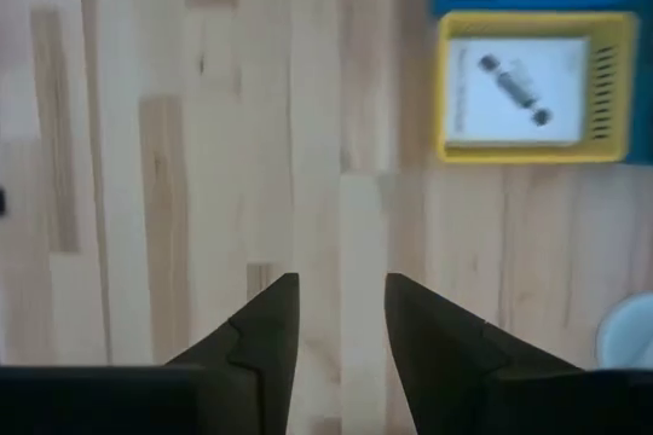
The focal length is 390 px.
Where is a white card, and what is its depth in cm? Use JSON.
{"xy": [515, 83], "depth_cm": 32.2}
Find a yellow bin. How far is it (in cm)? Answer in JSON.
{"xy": [610, 28], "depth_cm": 30.7}
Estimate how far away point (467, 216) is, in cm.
36.9
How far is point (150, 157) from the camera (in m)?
0.349
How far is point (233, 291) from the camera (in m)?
0.366
